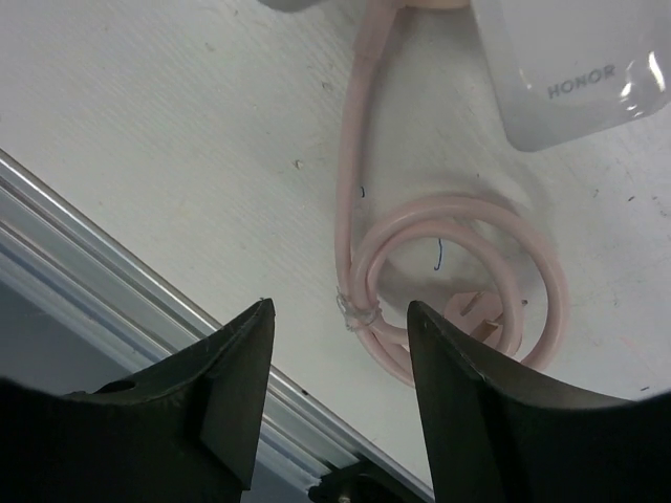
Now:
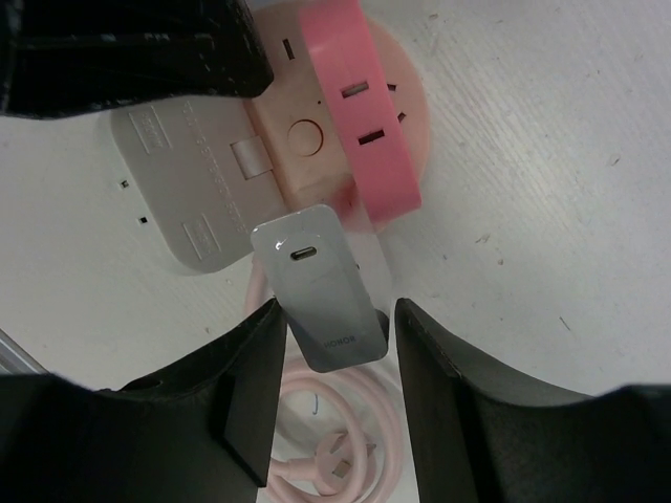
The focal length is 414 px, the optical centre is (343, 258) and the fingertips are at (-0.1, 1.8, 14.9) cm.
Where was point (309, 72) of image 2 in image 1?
out of view
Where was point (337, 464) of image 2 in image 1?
[476, 325]
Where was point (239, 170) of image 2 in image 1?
out of view
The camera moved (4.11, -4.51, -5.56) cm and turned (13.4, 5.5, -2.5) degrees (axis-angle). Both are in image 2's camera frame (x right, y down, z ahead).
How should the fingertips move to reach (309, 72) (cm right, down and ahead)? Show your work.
Match in image 1: out of view, so can't triangulate
Estimated depth ≈ 15.9 cm
Right of the camera = (x − centre x) × depth ÷ focal length = (309 − 343) × 15.9 ÷ 414 = -1.3 cm
Down from the camera = (y − centre y) × depth ÷ focal length = (72 − 258) × 15.9 ÷ 414 = -7.1 cm
From the fingertips = (right, down, depth) − fingertips = (-1.3, -7.1, 15.9) − (-0.1, 1.8, 14.9) = (-1.2, -8.9, 1.0) cm
Is that point where the fingertips would close? no
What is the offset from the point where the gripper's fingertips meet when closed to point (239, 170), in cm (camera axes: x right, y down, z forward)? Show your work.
Match in image 1: out of view, so can't triangulate
Estimated depth ≈ 15.6 cm
Right of the camera = (x − centre x) × depth ÷ focal length = (239 − 343) × 15.6 ÷ 414 = -3.9 cm
Down from the camera = (y − centre y) × depth ÷ focal length = (170 − 258) × 15.6 ÷ 414 = -3.3 cm
From the fingertips = (right, down, depth) − fingertips = (-3.9, -3.3, 15.6) − (-0.1, 1.8, 14.9) = (-3.8, -5.1, 0.7) cm
Is that point where the fingertips would close? no
